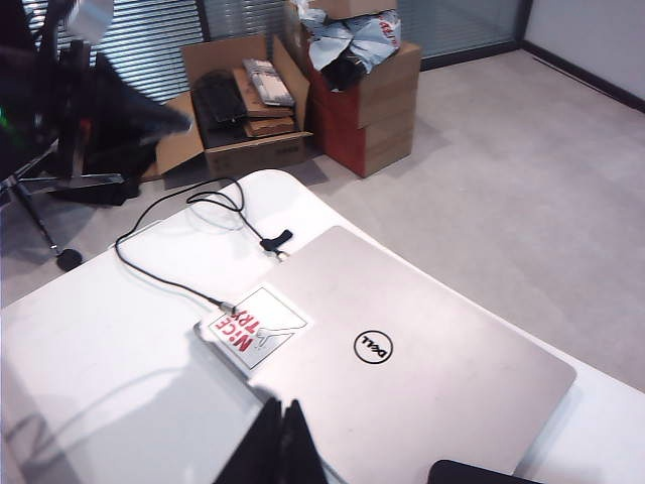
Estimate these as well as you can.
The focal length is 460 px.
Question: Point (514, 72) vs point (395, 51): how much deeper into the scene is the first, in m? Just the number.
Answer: 0.91

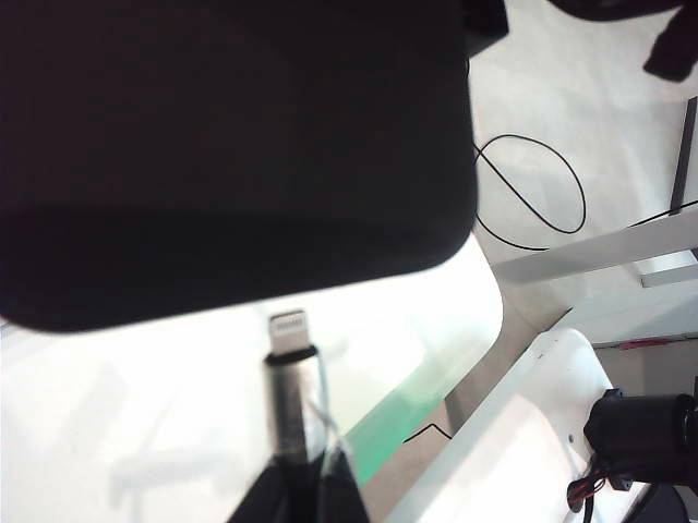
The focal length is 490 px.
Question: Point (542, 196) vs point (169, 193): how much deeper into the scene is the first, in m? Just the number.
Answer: 1.70

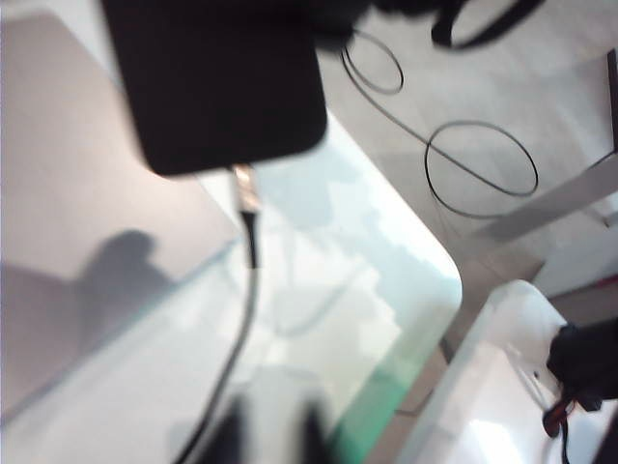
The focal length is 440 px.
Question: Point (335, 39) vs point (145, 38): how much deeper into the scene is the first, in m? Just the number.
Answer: 0.03

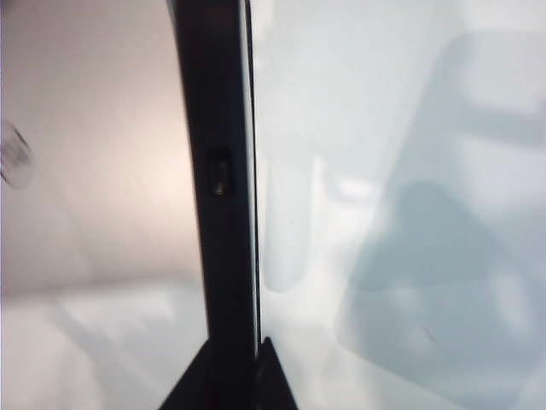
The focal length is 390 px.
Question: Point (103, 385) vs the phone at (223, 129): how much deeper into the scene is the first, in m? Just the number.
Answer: 0.23

